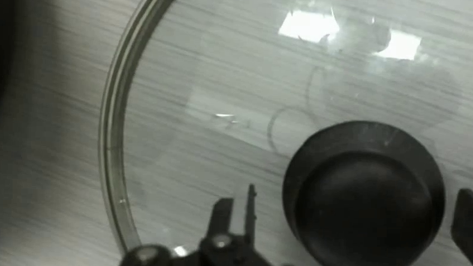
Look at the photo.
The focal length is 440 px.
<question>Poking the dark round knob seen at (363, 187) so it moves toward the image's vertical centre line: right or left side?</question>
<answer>Right.</answer>
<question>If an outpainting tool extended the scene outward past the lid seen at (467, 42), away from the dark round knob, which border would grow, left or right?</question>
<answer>Right.</answer>
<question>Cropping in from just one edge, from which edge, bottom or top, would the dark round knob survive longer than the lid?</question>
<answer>Top.</answer>
